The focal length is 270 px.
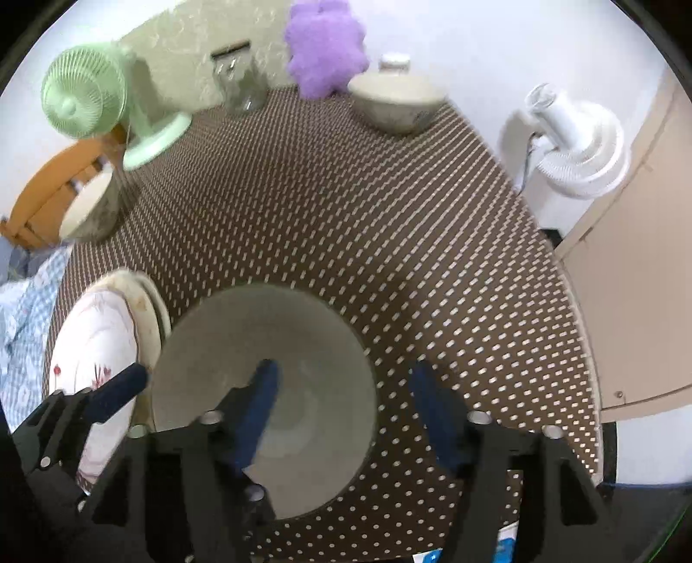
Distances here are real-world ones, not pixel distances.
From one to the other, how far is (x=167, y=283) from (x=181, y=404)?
0.160 m

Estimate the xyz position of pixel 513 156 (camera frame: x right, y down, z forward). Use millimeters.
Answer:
(522, -429, 615)

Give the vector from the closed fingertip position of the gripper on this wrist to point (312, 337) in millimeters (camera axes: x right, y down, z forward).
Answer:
(-16, -16, 1)

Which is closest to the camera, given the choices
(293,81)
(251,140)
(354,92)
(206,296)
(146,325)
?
(146,325)

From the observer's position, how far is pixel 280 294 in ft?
0.443

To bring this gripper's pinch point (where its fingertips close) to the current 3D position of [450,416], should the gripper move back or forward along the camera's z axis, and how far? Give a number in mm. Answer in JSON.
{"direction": "back", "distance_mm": 54}

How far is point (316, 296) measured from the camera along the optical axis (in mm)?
214

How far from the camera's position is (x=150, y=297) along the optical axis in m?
0.181

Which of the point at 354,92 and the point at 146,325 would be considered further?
the point at 354,92

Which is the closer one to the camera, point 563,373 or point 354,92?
point 563,373

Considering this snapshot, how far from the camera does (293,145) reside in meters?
0.310

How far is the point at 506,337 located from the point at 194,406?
22.8cm

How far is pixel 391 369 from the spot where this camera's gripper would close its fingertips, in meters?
0.069

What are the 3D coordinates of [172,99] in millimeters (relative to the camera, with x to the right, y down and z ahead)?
(-384, -438, 380)

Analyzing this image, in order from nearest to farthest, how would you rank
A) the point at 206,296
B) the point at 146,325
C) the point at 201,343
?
the point at 201,343
the point at 146,325
the point at 206,296

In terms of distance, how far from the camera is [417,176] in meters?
0.269

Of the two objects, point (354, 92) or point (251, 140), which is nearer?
point (354, 92)

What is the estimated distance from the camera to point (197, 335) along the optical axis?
134 mm

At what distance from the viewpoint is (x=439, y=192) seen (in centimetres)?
25.8

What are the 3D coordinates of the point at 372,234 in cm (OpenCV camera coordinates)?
(2.6, -5.6, 23.7)

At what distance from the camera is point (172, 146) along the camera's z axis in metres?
0.360

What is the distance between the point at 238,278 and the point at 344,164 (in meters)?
0.176

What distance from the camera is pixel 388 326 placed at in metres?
0.201

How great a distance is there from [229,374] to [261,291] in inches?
2.02

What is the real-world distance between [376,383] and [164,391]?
0.140 m

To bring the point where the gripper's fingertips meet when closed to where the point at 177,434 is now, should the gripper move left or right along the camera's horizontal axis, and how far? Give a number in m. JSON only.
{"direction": "left", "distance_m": 0.052}

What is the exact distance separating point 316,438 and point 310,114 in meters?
0.427
